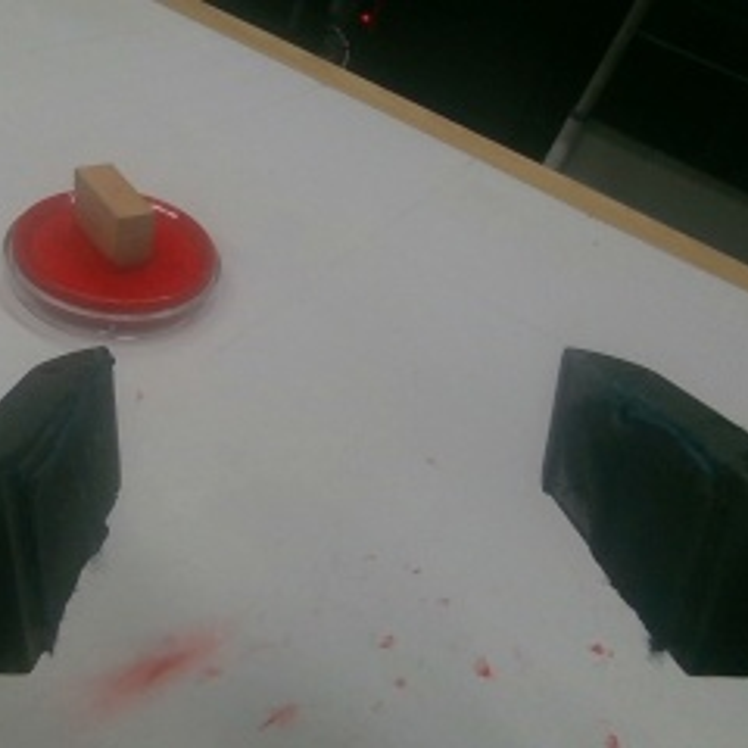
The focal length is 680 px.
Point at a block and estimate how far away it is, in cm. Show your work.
Location: (116, 216)
Edges: (76, 178), (149, 250)
Size in pixels = sqrt((149 - 76)**2 + (250 - 178)**2) = 103 px
Real size ~ 3.7 cm
Distance = focal length * real size / size in pixels = 680 * 3.7 / 103 = 24.4 cm
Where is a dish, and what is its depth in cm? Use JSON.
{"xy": [104, 269], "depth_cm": 24.5}
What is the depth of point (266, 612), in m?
0.18
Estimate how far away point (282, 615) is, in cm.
18.1
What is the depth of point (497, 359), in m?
0.29
